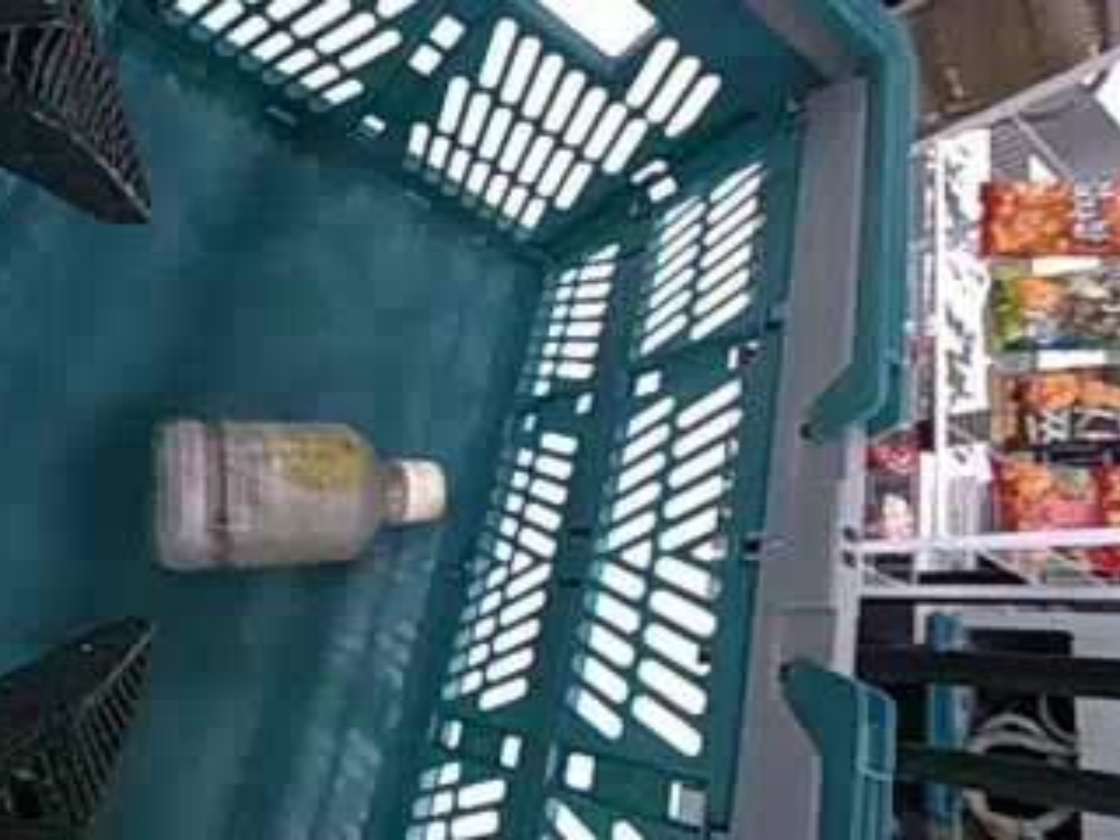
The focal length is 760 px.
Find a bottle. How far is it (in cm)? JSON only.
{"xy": [271, 498], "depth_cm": 34.0}
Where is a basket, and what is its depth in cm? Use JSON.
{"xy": [278, 281], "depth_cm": 41.4}
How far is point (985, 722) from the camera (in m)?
1.764
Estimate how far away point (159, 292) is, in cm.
37.9
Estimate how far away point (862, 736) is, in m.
0.210
